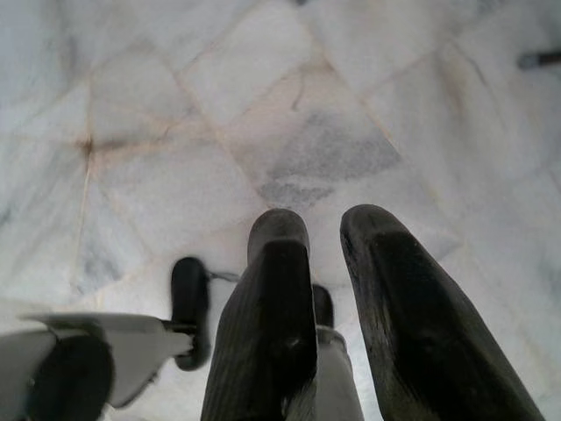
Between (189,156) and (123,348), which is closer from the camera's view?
(123,348)

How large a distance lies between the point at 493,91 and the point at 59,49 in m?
0.858

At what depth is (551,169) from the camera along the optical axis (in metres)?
0.640

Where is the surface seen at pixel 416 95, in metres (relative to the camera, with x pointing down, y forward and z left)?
(-0.213, 0.665, -0.258)

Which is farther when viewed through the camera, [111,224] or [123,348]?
[111,224]

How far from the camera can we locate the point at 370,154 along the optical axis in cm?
66.1

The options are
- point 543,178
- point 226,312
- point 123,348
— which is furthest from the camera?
point 543,178

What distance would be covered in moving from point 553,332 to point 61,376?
76.2cm

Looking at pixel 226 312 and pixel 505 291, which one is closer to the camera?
pixel 226 312

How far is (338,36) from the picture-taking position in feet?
2.235

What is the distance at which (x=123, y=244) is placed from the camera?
2.192ft

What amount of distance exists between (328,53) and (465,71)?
0.857ft

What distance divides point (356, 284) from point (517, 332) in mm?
710

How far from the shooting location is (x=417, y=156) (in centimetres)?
65.5

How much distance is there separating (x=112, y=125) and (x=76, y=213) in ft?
0.603

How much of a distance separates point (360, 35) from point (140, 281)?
632 millimetres

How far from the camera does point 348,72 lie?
2.215 feet

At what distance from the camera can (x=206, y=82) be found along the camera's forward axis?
68.6 centimetres

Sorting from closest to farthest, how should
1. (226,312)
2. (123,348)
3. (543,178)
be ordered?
(226,312)
(123,348)
(543,178)

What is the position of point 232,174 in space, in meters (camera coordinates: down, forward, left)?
(-0.062, 0.669, 0.091)

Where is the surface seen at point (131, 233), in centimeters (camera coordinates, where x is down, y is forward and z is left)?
(4.9, 66.8, 28.3)

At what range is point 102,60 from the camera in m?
0.701

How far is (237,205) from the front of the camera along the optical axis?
0.664 m
